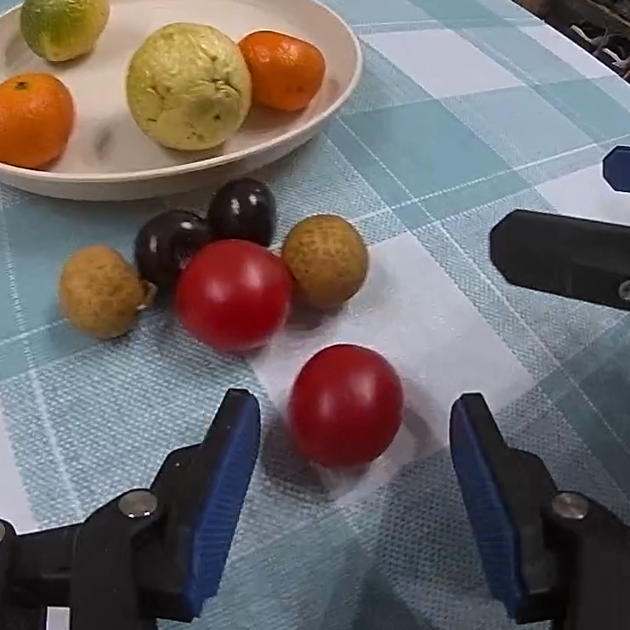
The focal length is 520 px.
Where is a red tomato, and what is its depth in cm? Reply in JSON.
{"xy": [347, 405], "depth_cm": 11.8}
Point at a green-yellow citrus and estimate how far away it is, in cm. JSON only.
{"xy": [64, 2], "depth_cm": 20.4}
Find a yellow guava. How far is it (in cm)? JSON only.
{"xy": [190, 85], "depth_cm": 16.8}
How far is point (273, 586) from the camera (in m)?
0.112
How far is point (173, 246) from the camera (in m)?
0.150
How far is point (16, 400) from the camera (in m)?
0.127
